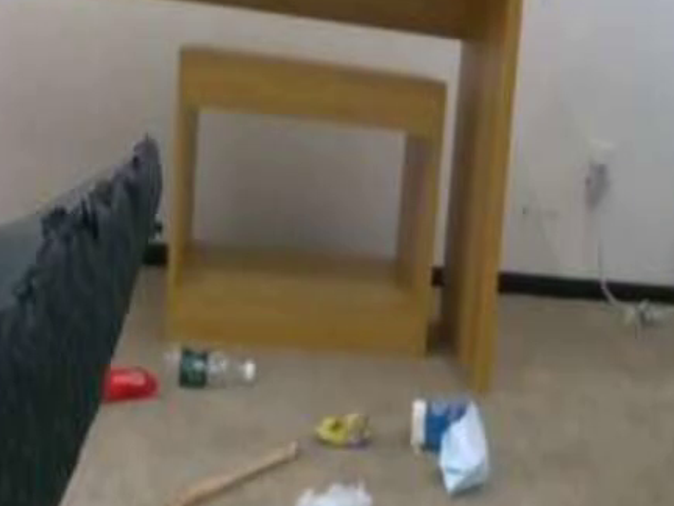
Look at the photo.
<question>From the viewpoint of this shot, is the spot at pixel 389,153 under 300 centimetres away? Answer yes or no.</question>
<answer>yes</answer>
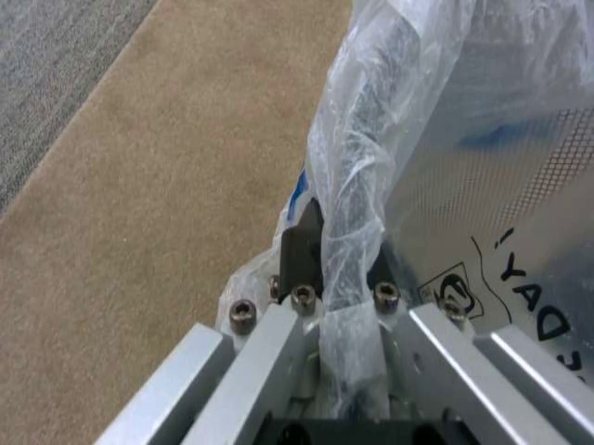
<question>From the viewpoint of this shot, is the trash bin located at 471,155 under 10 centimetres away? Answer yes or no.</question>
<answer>no</answer>
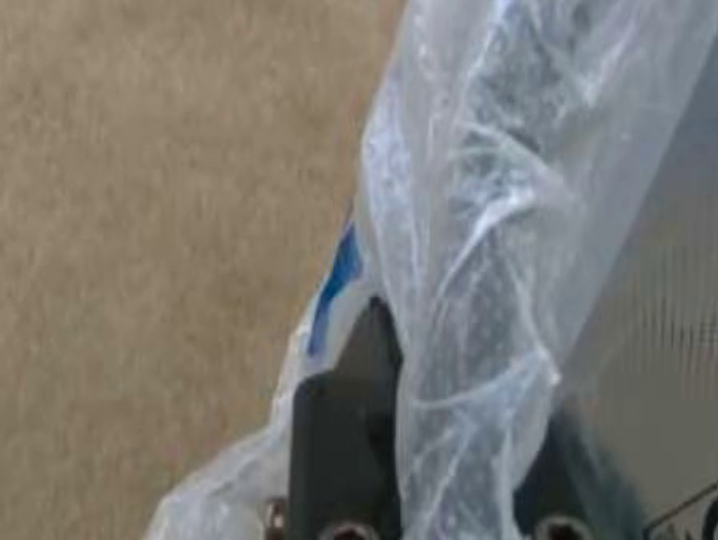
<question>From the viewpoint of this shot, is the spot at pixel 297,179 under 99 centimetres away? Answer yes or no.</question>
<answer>yes</answer>
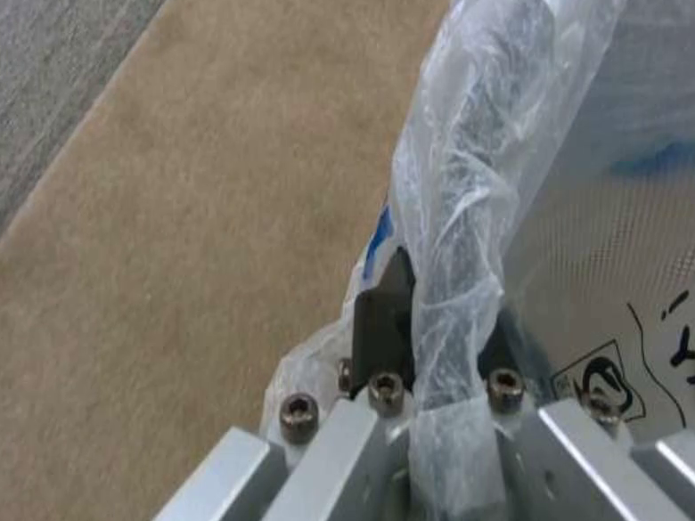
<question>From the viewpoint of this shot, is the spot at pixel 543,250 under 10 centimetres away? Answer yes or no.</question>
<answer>no</answer>
